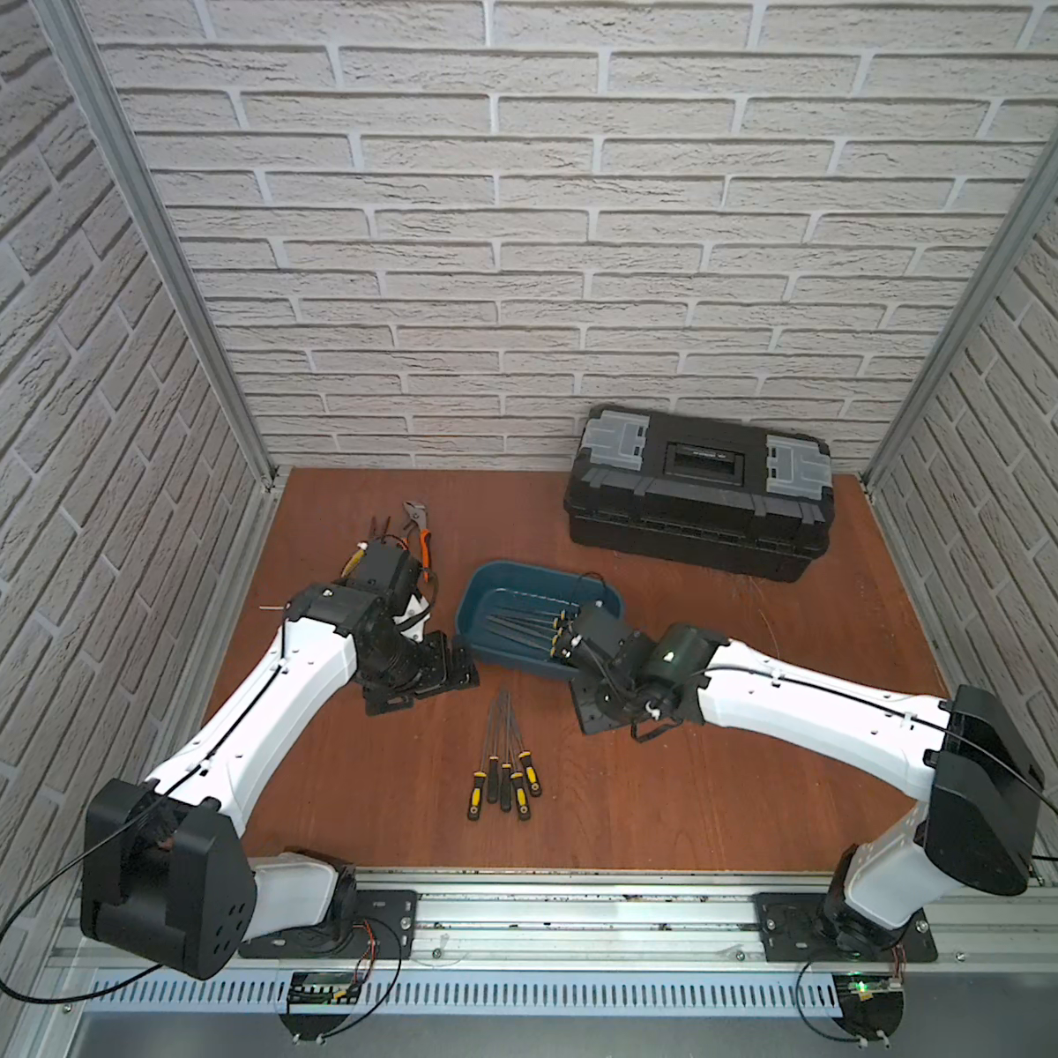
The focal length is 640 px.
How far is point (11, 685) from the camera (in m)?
0.67
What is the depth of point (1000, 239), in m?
0.90
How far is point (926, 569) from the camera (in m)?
1.11
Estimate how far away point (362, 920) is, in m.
0.75
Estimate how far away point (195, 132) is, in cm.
81.4
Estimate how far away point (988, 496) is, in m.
0.96
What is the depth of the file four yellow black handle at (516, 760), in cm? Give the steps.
Endpoints: (506, 700), (525, 819)
Physical size ≈ 16.2 cm
Size in the image = sqrt((525 - 506)^2 + (819 - 700)^2) = 121 px
Depth = focal length * physical size / size in the image = 640 * 16.2 / 121 = 85.7 cm
